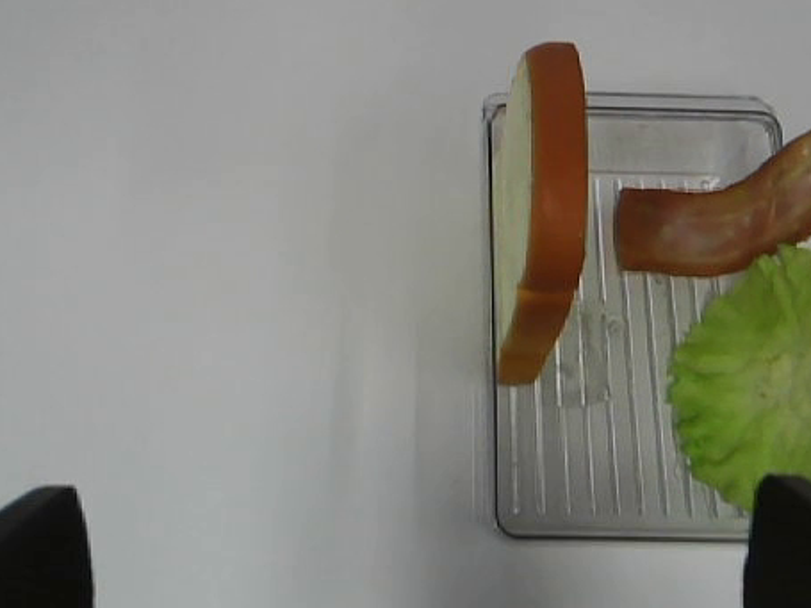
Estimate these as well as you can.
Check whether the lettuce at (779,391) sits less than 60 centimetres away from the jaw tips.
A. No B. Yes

B

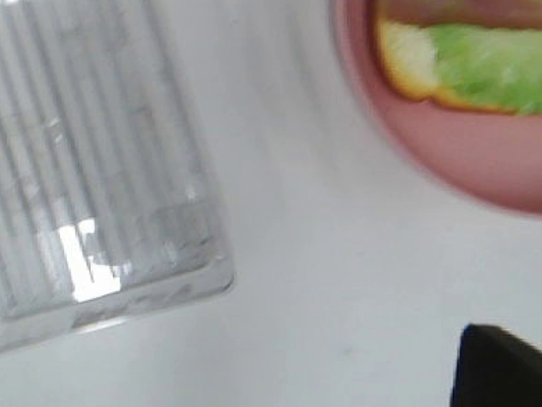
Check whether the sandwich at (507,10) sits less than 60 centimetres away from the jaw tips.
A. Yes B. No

A

